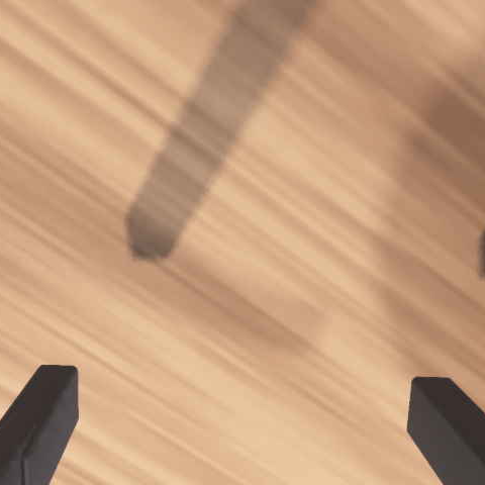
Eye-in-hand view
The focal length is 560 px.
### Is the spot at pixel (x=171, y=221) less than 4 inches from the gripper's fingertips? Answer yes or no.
yes

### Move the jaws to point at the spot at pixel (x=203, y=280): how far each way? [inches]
0.4 to the left / 0.9 up

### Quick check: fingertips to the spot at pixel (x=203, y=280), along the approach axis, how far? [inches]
0.8

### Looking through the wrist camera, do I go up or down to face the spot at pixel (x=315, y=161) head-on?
up

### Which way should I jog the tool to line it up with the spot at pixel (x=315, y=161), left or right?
right

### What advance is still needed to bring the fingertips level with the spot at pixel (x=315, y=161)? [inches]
0.6

